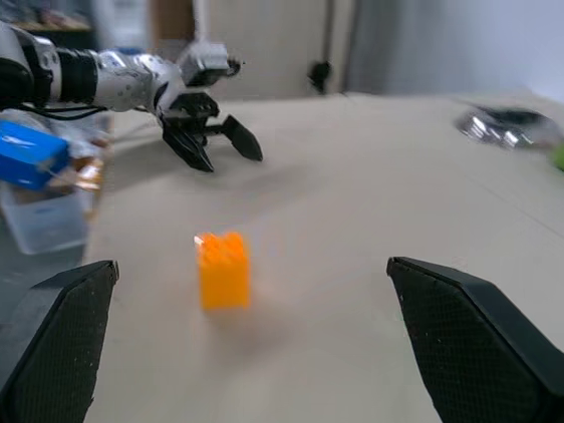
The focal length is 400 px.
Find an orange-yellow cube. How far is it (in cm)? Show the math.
Pixel: (221, 256)
Edges: (221, 236), (226, 306)
Size in the image = sqrt((226 - 221)**2 + (306 - 236)**2) = 70 px
Physical size ~ 4.7 cm
Depth = focal length * physical size / size in the image = 400 * 4.7 / 70 = 26.9 cm
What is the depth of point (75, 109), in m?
0.436
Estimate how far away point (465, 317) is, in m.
0.071
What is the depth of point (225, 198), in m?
0.395
